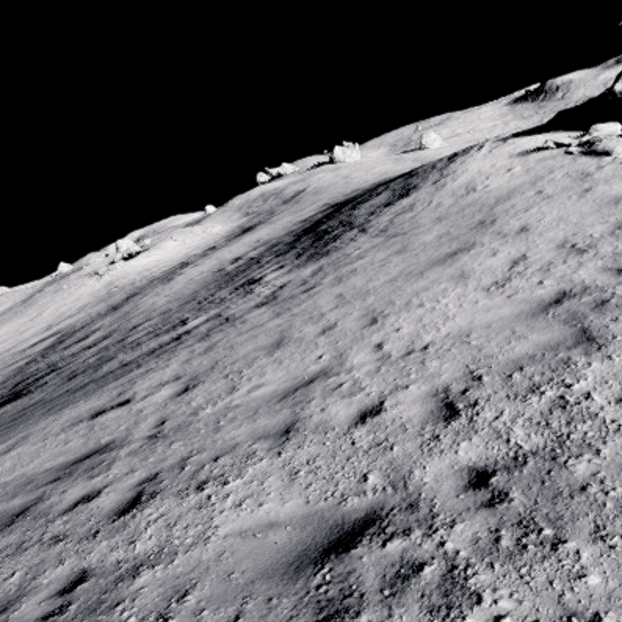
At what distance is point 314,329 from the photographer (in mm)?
11156

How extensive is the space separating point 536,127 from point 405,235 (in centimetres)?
1363

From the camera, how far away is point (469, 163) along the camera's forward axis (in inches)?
882

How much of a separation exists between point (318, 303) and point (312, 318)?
117cm

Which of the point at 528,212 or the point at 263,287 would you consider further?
the point at 263,287

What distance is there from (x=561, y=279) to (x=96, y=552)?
8479 mm

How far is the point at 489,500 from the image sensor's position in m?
4.67

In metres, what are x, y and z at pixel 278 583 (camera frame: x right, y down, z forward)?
(-0.29, 2.23, 4.19)

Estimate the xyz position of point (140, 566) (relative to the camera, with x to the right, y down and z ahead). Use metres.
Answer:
(-1.73, 2.56, 4.94)

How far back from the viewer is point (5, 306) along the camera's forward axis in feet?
158

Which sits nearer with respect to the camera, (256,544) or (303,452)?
(256,544)

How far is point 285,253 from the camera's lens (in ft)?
72.5

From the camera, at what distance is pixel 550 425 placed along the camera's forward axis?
5.59 metres

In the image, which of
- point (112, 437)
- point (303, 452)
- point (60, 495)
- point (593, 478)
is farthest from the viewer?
point (112, 437)

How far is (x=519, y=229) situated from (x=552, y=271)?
3.21 m

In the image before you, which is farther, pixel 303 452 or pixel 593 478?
pixel 303 452

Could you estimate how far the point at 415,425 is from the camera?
6264mm

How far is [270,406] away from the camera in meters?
8.06

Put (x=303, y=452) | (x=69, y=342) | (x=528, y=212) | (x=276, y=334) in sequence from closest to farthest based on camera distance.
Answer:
(x=303, y=452) → (x=276, y=334) → (x=528, y=212) → (x=69, y=342)

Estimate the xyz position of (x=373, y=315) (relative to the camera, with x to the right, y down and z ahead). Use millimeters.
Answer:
(1228, 84, 10637)

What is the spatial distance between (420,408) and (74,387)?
39.3 feet

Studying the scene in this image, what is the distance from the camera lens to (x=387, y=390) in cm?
738

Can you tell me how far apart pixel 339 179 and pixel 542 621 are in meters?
52.2
